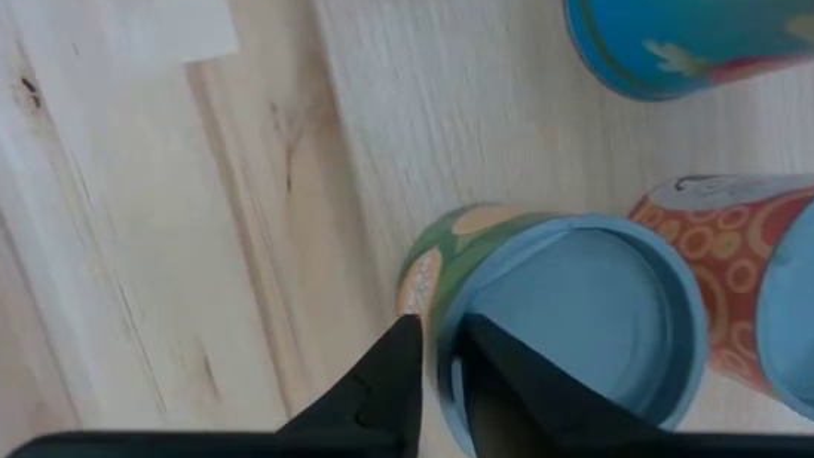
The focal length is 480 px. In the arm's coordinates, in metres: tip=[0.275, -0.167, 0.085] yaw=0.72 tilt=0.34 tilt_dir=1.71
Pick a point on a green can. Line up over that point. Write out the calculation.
Green can: at (571, 318)
Going straight down, the gripper lands at: (441, 336)
Gap right in the image ≈ 0.032 m
Gap up in the image ≈ 0.003 m
Image right, in the arm's axes = (cos(yaw), sin(yaw)) = (cos(0.72), sin(0.72)) = (0.752, 0.659)
Image up, in the arm's axes = (-sin(yaw), cos(yaw)) = (-0.659, 0.752)
Move = gap right * image right + gap up * image up = 0.032 * (0.752, 0.659) + 0.003 * (-0.659, 0.752) = (0.022, 0.023) m
Target = tip + move = (0.275, -0.167) + (0.022, 0.023) = (0.297, -0.144) m
Length of the move = sqrt(0.022^2 + 0.023^2) = 0.032 m
Lined up to begin with (within 0.02 m)? 0.032 >= 0.02, so no
